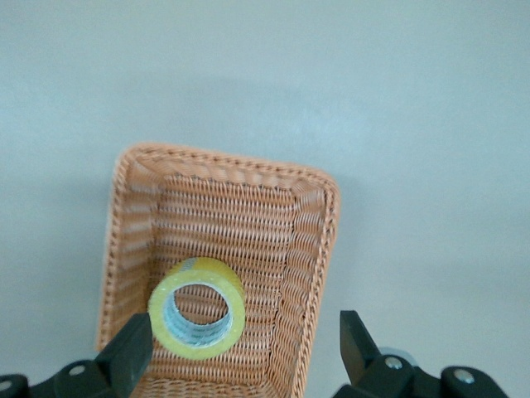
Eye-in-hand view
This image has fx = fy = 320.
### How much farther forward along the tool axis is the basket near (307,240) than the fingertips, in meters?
Roughly 0.207m ahead of the tips.

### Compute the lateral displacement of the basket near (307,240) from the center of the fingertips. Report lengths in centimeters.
About 6.0cm to the right.

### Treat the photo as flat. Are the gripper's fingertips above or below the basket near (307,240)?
In the photo, the gripper's fingertips are below the basket near (307,240).

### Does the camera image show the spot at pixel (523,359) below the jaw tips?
Yes.

